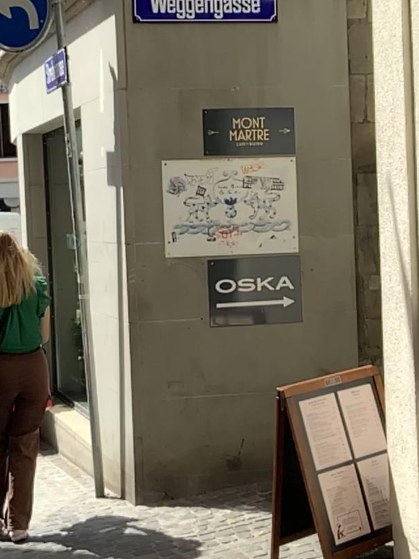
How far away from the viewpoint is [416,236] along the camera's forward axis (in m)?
4.01

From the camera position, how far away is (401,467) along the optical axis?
4.23 m

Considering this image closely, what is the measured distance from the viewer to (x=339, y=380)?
15.9ft

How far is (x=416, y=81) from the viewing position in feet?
13.0

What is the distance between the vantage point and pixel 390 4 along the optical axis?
4.16m
